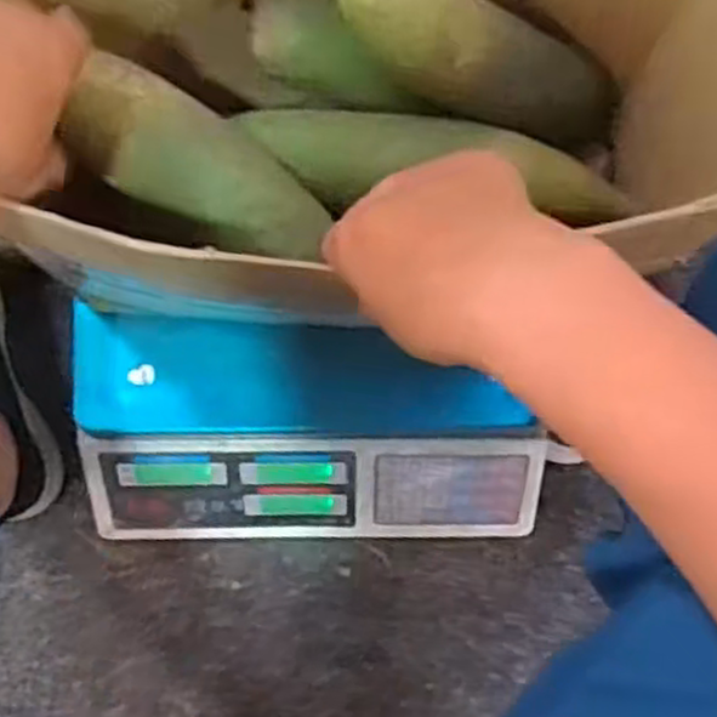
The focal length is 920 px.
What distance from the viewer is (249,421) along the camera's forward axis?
656 mm

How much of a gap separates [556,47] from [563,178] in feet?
0.244

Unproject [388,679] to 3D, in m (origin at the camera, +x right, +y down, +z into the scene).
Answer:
(0.025, 0.267, 0.722)

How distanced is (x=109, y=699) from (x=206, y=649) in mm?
85

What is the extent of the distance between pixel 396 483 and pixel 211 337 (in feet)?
0.556

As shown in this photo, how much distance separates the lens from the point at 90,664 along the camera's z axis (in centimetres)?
71.3

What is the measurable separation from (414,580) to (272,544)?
11.8cm

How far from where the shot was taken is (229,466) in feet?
2.176

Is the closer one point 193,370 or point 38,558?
point 193,370

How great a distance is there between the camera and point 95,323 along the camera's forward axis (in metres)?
0.623

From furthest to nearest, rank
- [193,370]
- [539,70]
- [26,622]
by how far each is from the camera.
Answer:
[26,622]
[193,370]
[539,70]

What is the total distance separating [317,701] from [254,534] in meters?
0.153

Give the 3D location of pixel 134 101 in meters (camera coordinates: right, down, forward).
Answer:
(-0.106, -0.117, 0.459)

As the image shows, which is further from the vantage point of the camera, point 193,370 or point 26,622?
point 26,622

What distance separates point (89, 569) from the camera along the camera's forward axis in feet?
2.379

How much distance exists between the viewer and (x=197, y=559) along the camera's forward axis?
0.711 m

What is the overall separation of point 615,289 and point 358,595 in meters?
0.494

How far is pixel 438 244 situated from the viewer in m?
0.309

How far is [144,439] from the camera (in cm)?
64.9

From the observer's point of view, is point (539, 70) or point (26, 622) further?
point (26, 622)

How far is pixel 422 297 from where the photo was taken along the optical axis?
0.306 m

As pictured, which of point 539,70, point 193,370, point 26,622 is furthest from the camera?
point 26,622

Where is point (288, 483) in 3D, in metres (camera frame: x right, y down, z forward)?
(-0.052, 0.096, 0.670)
